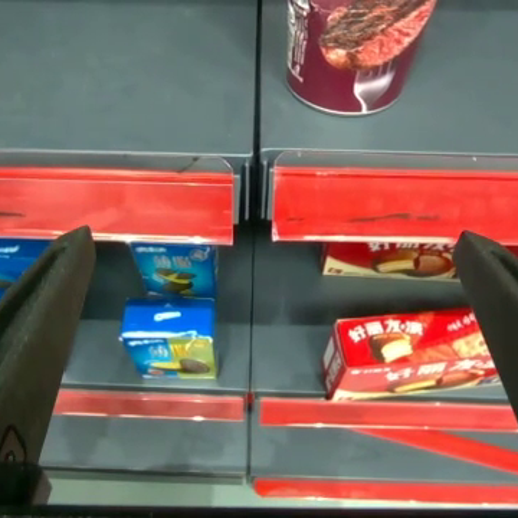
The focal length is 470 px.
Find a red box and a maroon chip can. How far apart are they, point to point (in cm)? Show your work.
Red box: pixel (394, 354), depth ≈ 49.6 cm
Maroon chip can: pixel (353, 36), depth ≈ 22.1 cm
Offset across the image ≈ 23.3 cm
Depth offset = 49.6 - 22.1 = 27.5 cm
Distance = √(offset across the image² + depth offset²) = √(23.3² + 27.5²) = 36.0 cm
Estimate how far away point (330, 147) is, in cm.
24.3
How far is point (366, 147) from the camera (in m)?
0.242
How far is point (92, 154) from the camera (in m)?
0.245
